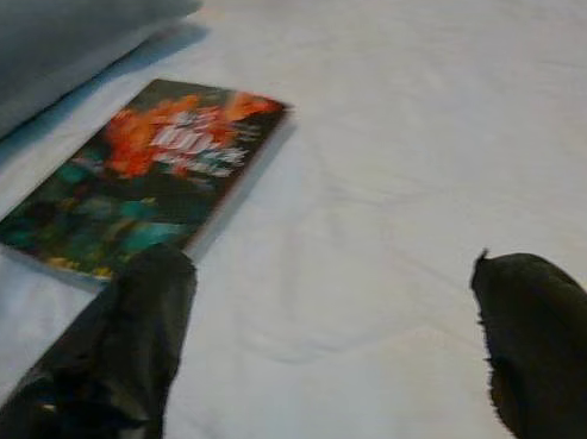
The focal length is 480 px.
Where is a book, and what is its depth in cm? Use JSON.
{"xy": [139, 175], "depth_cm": 36.1}
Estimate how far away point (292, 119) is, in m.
0.42
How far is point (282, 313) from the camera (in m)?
0.30
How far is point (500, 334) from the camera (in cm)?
9.1
